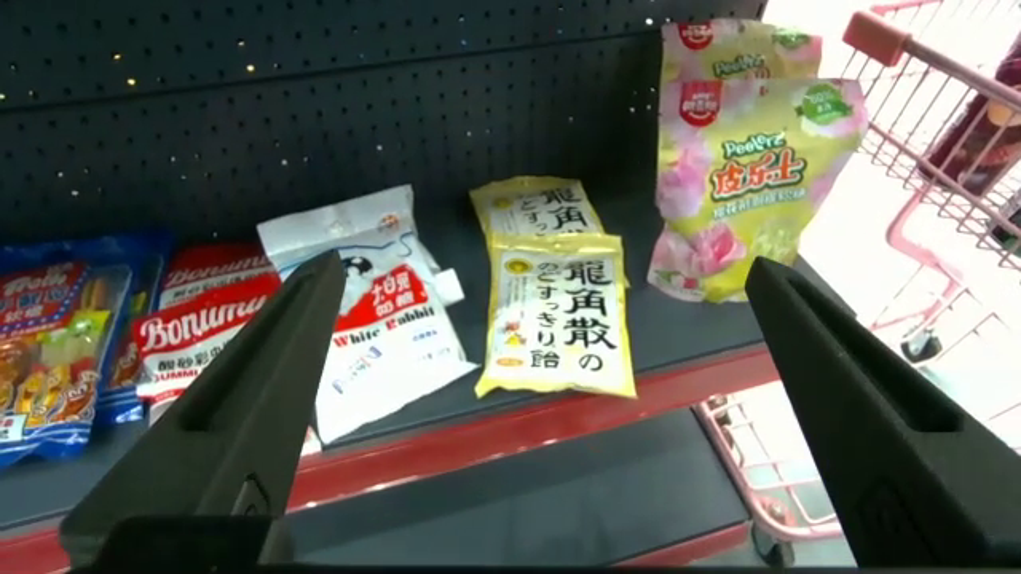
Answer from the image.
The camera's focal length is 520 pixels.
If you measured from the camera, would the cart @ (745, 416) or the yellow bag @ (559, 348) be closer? the yellow bag
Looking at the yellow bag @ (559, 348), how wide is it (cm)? 12.1 cm
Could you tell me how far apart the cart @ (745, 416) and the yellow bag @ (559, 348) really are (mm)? 538 mm
